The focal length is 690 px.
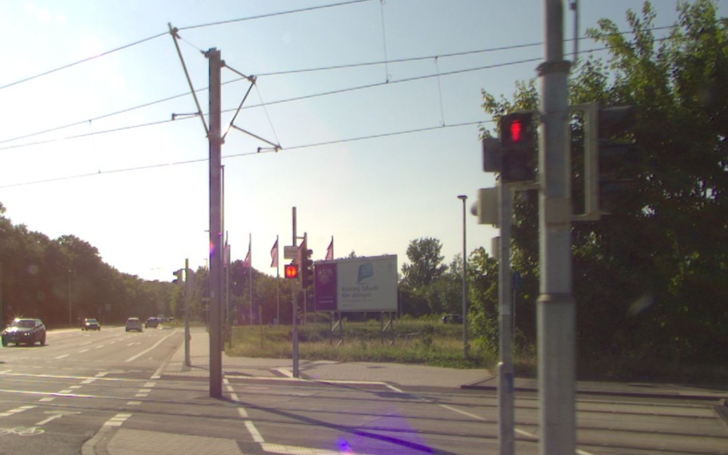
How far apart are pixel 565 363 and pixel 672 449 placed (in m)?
4.73

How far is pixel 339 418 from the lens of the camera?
11.5m

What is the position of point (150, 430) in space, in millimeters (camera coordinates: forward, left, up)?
(9473, 3085, -2810)

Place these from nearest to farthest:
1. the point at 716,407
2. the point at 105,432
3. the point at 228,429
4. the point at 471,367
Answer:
the point at 105,432
the point at 228,429
the point at 716,407
the point at 471,367

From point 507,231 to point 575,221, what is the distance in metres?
1.71

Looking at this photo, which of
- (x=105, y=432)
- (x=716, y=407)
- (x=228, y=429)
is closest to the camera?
(x=105, y=432)

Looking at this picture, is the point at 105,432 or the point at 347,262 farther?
the point at 347,262

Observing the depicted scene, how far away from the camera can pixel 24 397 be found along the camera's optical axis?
45.2 feet

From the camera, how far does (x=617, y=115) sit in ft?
18.7

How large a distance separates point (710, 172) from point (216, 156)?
44.0 feet

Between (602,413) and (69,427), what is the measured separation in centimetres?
907

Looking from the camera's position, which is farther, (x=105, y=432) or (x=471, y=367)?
(x=471, y=367)

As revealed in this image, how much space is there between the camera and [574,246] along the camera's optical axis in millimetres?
5803

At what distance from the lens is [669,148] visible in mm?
20287

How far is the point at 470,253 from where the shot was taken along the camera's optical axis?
2352 centimetres

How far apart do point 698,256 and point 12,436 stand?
847 inches

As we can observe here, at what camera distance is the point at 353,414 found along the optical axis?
12031 mm

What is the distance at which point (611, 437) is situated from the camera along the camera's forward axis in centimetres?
1007

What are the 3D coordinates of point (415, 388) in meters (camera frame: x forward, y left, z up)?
(16.39, -1.18, -3.65)

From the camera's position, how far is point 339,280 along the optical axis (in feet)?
181

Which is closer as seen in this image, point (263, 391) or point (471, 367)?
point (263, 391)

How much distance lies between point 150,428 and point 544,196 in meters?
6.69

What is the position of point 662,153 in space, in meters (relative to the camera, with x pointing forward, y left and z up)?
(20.94, -8.16, 1.87)
